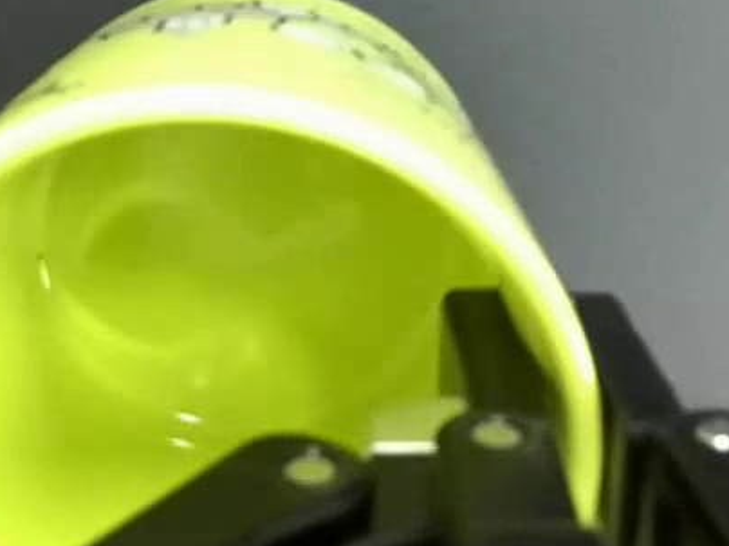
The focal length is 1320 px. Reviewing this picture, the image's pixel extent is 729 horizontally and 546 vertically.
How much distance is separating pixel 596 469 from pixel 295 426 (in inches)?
3.58

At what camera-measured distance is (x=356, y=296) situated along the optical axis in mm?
234

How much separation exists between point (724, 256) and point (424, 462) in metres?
0.14

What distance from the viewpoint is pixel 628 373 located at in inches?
5.81

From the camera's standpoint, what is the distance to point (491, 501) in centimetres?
11.6

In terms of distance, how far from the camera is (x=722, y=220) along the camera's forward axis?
259 mm

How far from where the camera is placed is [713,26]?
0.826 ft

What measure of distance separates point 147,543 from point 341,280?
0.13 metres

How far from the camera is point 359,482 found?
0.12 metres

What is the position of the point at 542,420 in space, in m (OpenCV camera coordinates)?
(0.018, 0.015, 0.138)

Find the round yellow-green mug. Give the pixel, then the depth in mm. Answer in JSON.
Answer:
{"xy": [186, 301], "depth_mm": 238}

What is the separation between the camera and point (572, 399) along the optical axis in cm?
14.5

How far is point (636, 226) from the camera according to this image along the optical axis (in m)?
0.26

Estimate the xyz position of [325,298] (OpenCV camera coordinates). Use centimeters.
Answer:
(-0.7, 0.4, 23.6)

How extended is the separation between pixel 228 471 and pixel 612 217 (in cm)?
15.3
